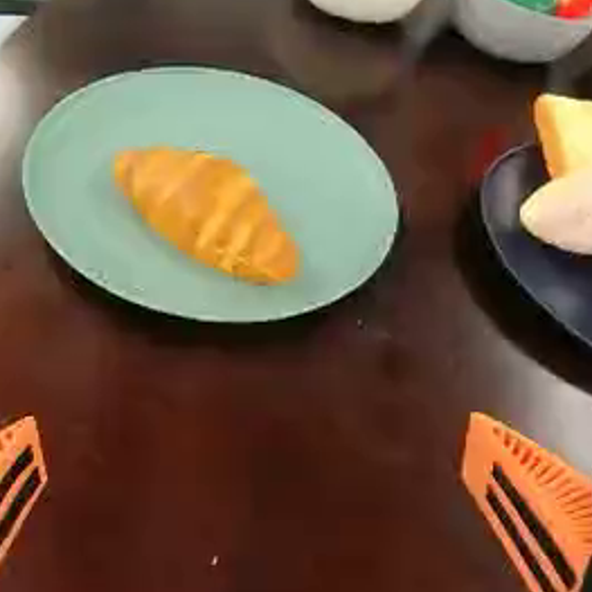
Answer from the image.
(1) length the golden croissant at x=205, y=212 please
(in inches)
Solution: About 5.4 in
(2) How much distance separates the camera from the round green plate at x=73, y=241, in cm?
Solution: About 32.5 cm
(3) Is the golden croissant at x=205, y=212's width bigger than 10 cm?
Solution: Nope
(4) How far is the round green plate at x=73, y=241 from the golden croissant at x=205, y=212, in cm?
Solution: About 8.3 cm
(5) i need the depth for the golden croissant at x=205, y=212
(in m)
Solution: About 0.322 m
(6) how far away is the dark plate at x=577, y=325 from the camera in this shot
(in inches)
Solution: About 14.4 in
